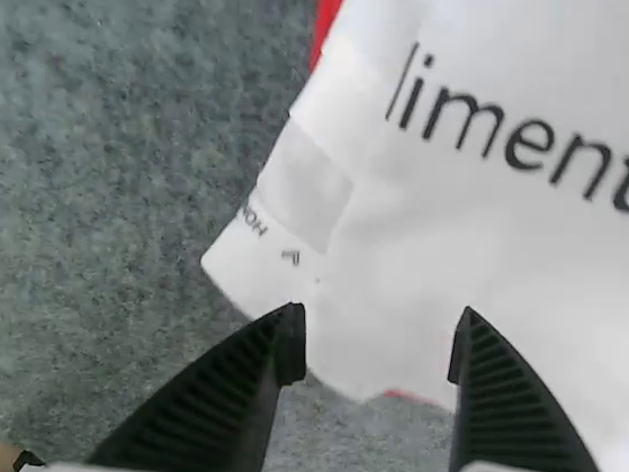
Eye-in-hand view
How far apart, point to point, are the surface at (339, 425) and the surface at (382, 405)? Roughly 22 millimetres
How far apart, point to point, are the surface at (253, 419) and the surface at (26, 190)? Roughly 143 millimetres
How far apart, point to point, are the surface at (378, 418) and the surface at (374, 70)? Roughly 159 millimetres
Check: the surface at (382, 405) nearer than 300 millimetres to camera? Yes
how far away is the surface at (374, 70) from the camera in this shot Roughly 128 millimetres
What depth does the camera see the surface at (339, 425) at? Roughly 230 millimetres
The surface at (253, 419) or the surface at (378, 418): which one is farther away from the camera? The surface at (378, 418)
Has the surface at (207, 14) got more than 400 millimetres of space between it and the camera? No
